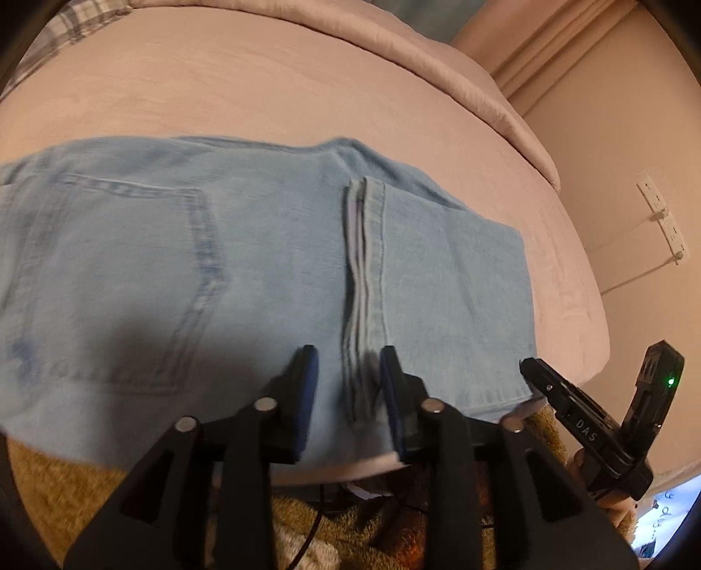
Quick one: pixel (373, 257) nearer the lens than pixel (333, 97)? True or false?

true

Does pixel (325, 230) appear closer to the camera than pixel (293, 413) in this picture? True or false?

false

Estimate the camera's range to pixel (272, 361). Use a full sentence.

The distance between the camera and pixel (272, 361) comes out to 103 mm.

Need the farther of pixel (530, 402) and pixel (439, 436) from the camera. Use a full sentence.

Of the pair pixel (530, 402) and pixel (439, 436), the one farther out is pixel (530, 402).

Estimate, in the real 3D scene, the distance from pixel (333, 97) to pixel (439, 436). Tell me briefly.

Straight-line distance, pixel (333, 97) to pixel (439, 436): 291 mm.

What's the length of the vector from pixel (272, 361) to pixel (325, 230)? Use a full sentence.

Measured in 3D, the distance from pixel (272, 361) to pixel (325, 230) is 76 mm.

